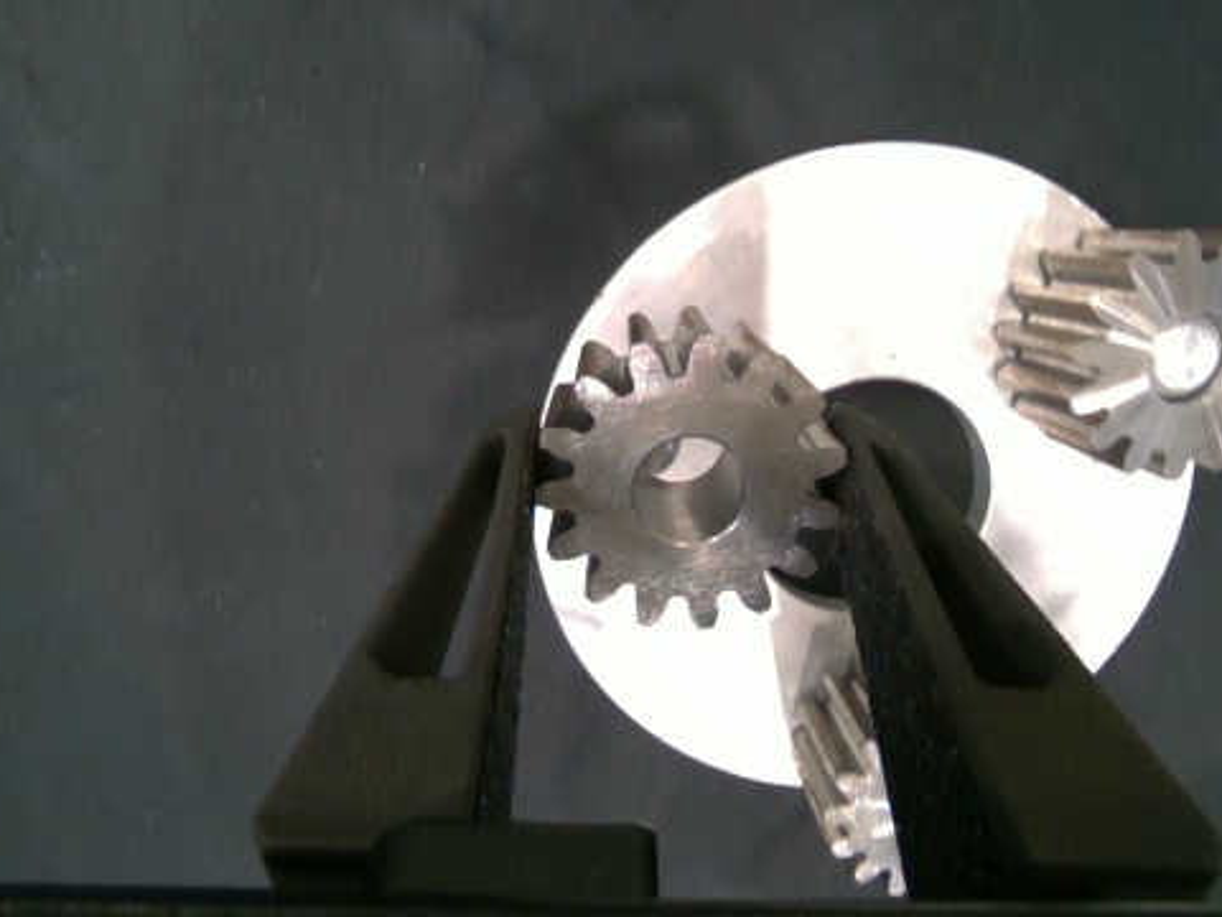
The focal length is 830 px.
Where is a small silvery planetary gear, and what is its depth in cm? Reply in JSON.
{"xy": [1151, 342], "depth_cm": 13.7}
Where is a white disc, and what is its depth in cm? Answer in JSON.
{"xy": [861, 245], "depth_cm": 15.5}
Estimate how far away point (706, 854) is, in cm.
19.9
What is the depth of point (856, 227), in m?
0.15
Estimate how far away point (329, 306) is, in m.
0.16
